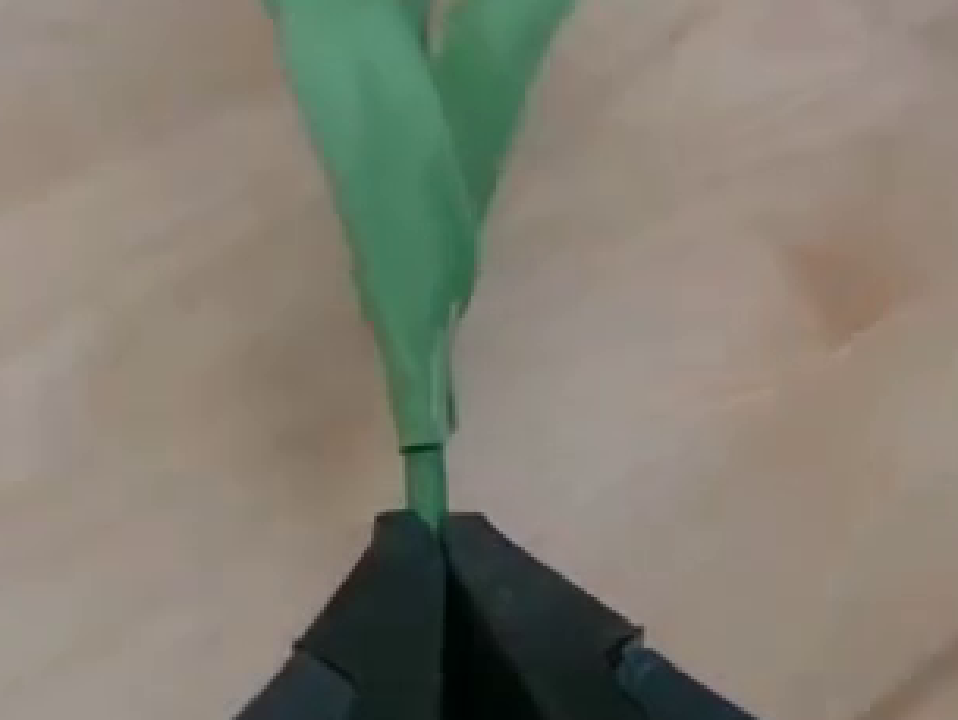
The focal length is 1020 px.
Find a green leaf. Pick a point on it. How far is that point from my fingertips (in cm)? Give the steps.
Where the fingertips would meet: pixel (426, 571), depth ≈ 11.0 cm
Green leaf: pixel (500, 23), depth ≈ 15.6 cm
Forward = object depth - fingertip depth = 15.6 - 11.0 = 4.6 cm
Right of the fingertips ≈ 1.6 cm
Down from the fingertips ≈ -7.6 cm
Distance = √(forward² + right² + down²) = √(4.6² + 1.6² + (-7.6)²) = 9.0 cm
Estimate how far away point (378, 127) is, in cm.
12.6
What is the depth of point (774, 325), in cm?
17.0
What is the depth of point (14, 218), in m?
0.163
